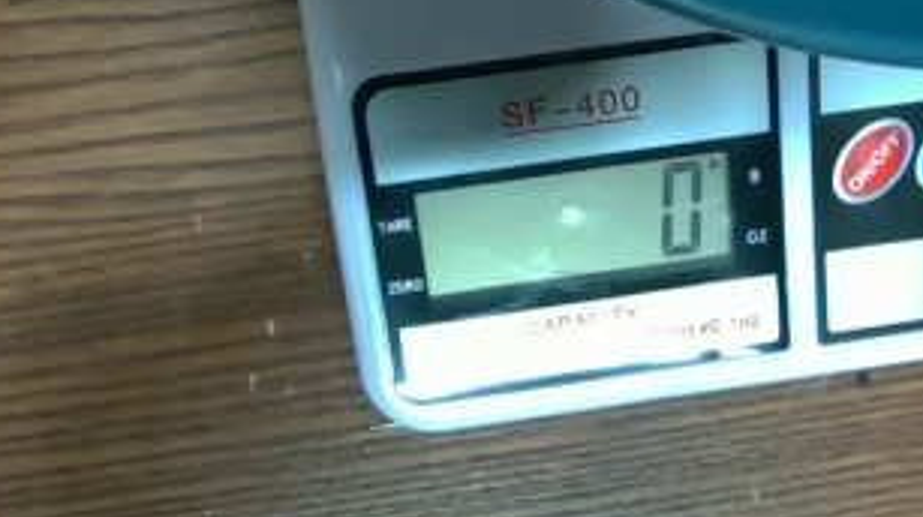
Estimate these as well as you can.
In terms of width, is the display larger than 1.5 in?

no

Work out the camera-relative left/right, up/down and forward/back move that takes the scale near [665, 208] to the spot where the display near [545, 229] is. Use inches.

left: 0.8, down: 0.1, back: 0.0

